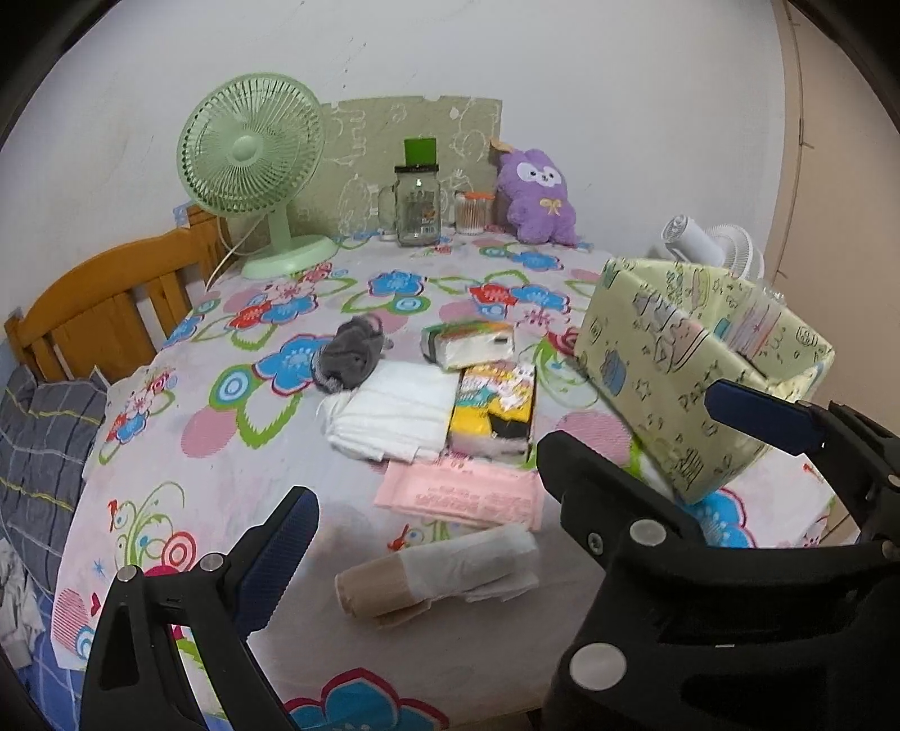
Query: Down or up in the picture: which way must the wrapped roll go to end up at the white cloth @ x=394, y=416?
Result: Up.
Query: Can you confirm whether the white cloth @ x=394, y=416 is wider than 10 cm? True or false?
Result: False.
